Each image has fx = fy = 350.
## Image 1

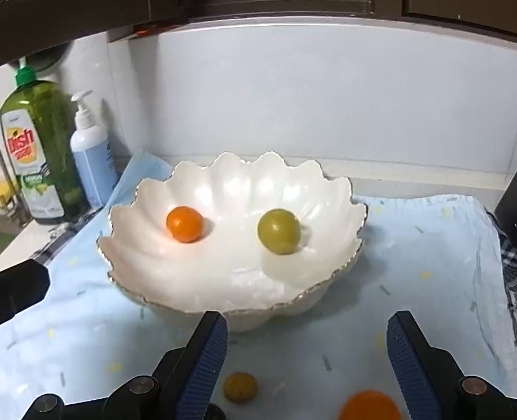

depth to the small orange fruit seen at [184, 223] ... 40.1 centimeters
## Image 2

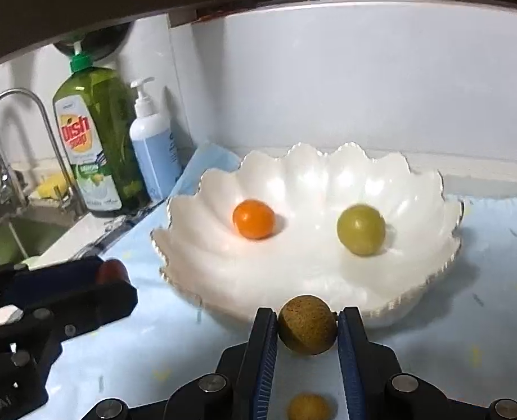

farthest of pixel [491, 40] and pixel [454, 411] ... pixel [491, 40]
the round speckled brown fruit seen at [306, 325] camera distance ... 11.5 centimeters
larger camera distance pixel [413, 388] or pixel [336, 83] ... pixel [336, 83]
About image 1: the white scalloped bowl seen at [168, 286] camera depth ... 35.2 centimeters
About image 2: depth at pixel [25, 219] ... 64.4 centimeters
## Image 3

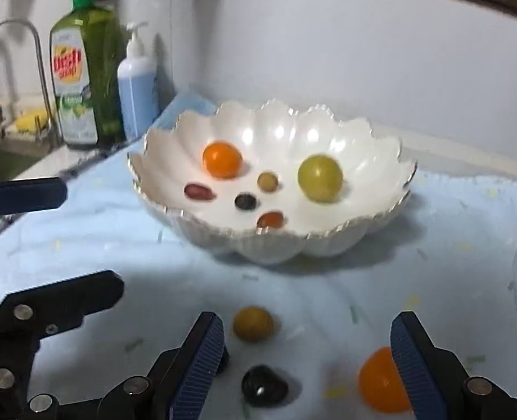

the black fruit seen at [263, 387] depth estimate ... 18.2 centimeters
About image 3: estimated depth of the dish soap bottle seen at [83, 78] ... 42.9 centimeters
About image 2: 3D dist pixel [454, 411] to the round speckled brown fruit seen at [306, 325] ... 6.4 centimeters
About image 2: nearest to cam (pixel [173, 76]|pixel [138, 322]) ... pixel [138, 322]
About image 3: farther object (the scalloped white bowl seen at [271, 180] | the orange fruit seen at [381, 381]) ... the scalloped white bowl
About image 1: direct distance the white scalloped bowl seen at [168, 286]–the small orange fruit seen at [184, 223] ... 8.1 centimeters
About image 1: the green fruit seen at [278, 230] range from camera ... 36.4 centimeters
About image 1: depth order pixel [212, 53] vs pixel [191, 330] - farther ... pixel [212, 53]
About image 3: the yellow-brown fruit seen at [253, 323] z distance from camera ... 22.4 centimeters
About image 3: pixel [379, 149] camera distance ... 37.2 centimeters
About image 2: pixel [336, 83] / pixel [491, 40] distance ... 19.2 centimeters
